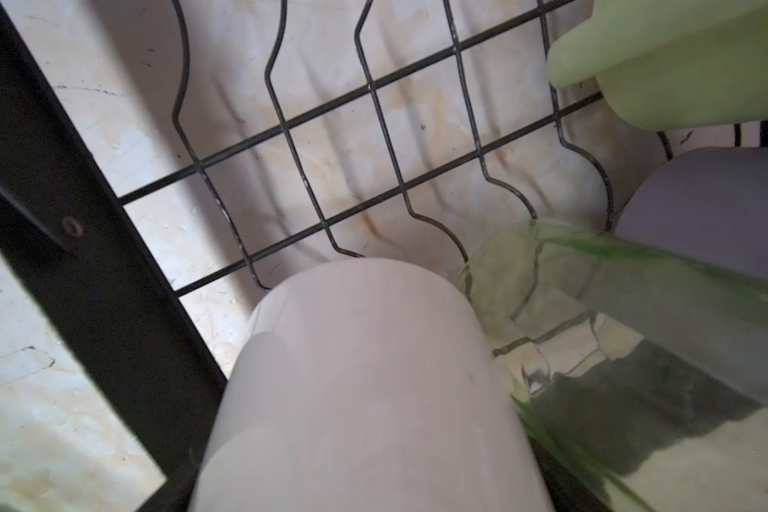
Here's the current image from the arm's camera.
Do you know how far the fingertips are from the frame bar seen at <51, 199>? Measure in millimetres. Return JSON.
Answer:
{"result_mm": 115}
